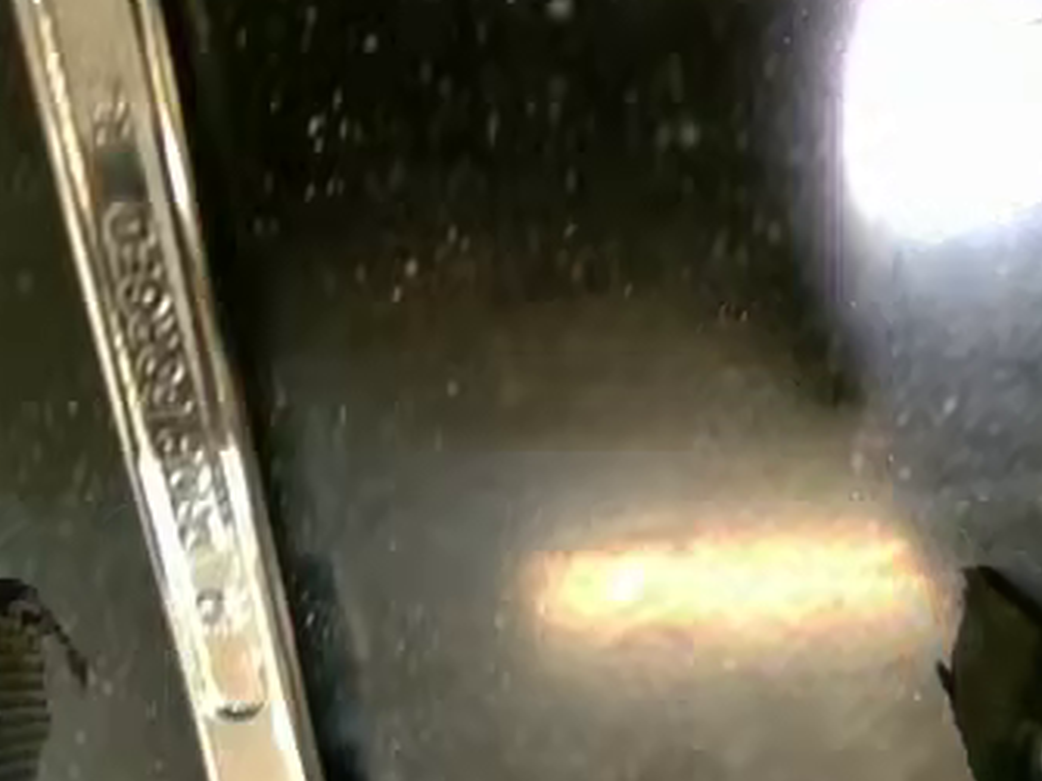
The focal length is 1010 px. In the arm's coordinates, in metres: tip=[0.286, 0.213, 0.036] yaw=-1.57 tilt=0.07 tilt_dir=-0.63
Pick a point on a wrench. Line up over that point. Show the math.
Wrench: pixel (150, 390)
Going straight down, the gripper lands at: (480, 473)
Offset right in the picture ≈ -0.038 m
Offset up in the picture ≈ 0.012 m
Picture right, in the arm's axes = (cos(yaw), sin(yaw)) = (cos(-1.57), sin(-1.57)) = (0.001, -1.000)
Picture up, in the arm's axes = (-sin(yaw), cos(yaw)) = (1.000, 0.001)
Move = offset right · picture right + offset up · picture up = -0.038 · (0.001, -1.000) + 0.012 · (1.000, 0.001) = (0.012, 0.038) m
Goal = tip + move = (0.286, 0.213) + (0.012, 0.038) = (0.298, 0.251) m
Distance to move = √(0.012² + 0.038²) = 0.040 m
Lined up to begin with (within 0.02 m)? 0.040 ≥ 0.02, so no
